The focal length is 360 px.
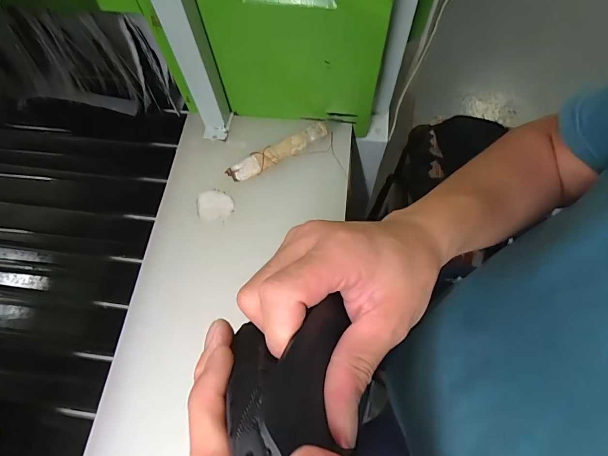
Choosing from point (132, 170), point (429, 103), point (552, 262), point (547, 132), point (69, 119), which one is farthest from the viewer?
point (429, 103)

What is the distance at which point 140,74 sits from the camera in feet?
1.622

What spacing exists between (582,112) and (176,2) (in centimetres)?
36.3

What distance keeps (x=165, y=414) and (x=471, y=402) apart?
324 mm

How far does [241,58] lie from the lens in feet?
1.473

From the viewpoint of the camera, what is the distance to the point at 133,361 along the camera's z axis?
41.8cm

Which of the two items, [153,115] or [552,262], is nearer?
[552,262]

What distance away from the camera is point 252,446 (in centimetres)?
13.0

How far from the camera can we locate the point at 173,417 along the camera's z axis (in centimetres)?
41.4

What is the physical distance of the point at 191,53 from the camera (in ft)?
1.299

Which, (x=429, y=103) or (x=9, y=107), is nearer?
(x=9, y=107)

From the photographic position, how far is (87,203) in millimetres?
727

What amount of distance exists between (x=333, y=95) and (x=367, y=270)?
387mm

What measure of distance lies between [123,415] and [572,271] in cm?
44.0

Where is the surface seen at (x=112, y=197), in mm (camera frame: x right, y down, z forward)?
(-385, -61, 734)

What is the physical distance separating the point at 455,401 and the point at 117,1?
0.499m

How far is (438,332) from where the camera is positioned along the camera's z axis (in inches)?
13.08

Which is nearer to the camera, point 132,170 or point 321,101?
point 321,101

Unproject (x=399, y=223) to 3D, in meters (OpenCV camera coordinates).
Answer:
(0.064, -0.003, 0.245)

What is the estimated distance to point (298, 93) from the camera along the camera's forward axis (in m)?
0.507

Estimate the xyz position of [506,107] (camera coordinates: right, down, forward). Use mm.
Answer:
(783, -463, 1405)

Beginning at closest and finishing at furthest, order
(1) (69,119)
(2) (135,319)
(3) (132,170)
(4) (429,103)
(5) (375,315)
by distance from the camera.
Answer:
(5) (375,315)
(2) (135,319)
(1) (69,119)
(3) (132,170)
(4) (429,103)

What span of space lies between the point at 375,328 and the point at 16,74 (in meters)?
0.570
